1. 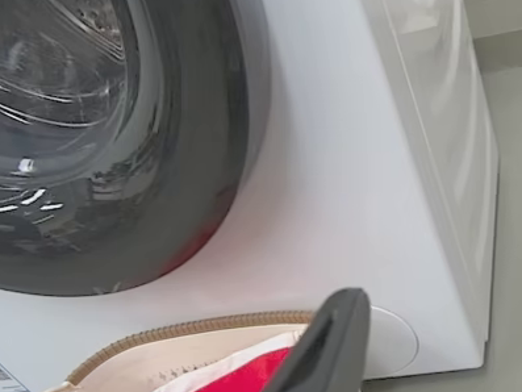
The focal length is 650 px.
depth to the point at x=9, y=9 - 23.6in
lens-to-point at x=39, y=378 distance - 32.1in
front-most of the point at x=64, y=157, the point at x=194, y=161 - the point at x=194, y=161
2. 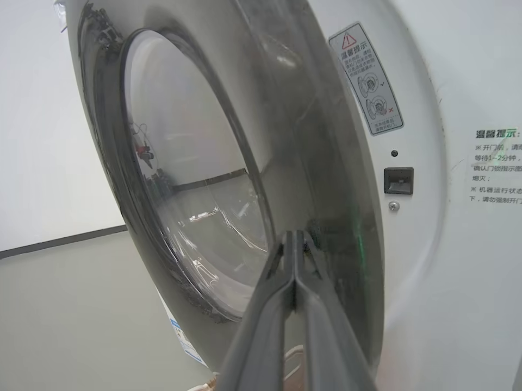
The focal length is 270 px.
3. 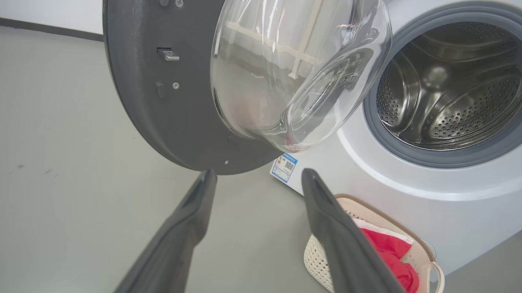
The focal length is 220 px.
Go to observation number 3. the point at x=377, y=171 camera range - 23.9in
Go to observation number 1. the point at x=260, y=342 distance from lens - 25.8in
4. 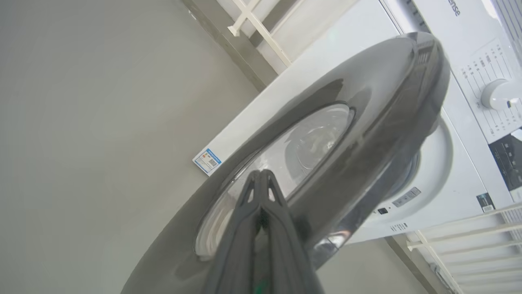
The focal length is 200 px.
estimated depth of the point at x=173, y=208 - 25.8in
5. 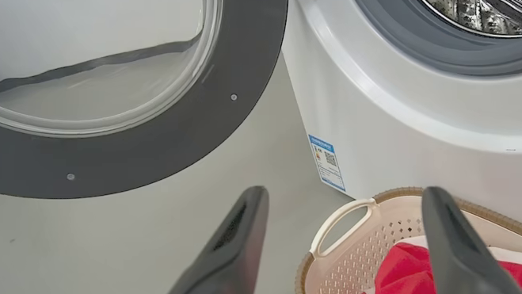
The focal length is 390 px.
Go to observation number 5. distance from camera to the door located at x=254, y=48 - 19.7in
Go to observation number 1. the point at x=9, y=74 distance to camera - 25.0in
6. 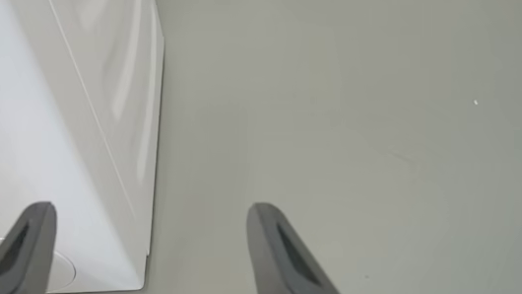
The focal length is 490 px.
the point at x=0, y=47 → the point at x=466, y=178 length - 19.3in
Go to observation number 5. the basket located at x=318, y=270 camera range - 18.3in
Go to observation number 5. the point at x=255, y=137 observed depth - 41.3in
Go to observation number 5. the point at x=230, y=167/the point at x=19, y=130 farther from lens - the point at x=230, y=167
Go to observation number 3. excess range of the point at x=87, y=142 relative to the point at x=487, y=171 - 7.2in
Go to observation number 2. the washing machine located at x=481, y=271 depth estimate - 7.0in
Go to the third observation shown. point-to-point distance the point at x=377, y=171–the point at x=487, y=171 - 9.0in
